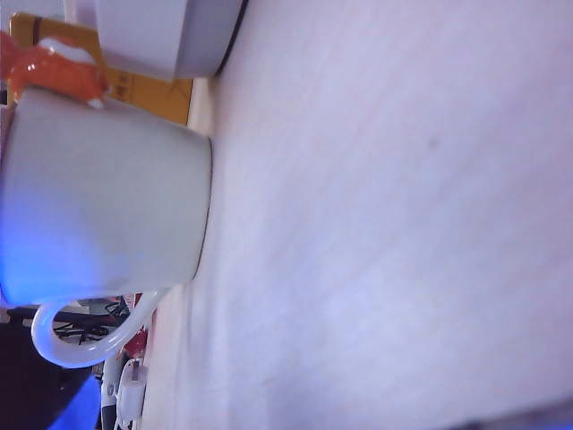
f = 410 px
Let me know the depth of the point at (159, 54). Use a full sentence.

The point at (159, 54) appears at a camera distance of 15.8 centimeters.

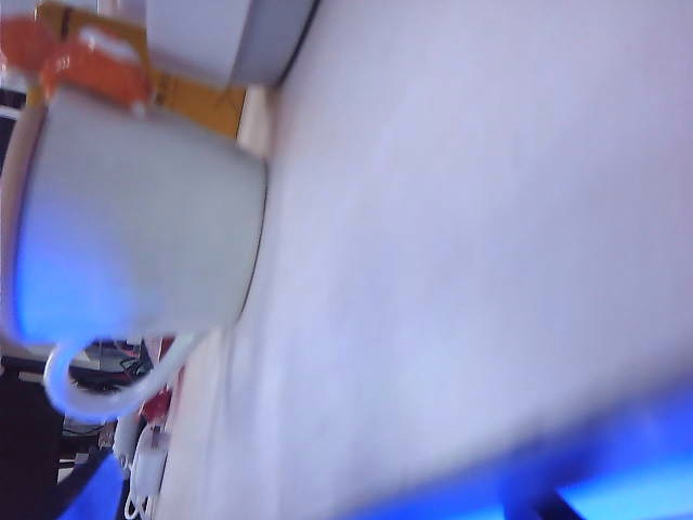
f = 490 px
Let me know the depth of the point at (107, 472). Use a full sentence.

The point at (107, 472) appears at a camera distance of 8.7 centimeters.

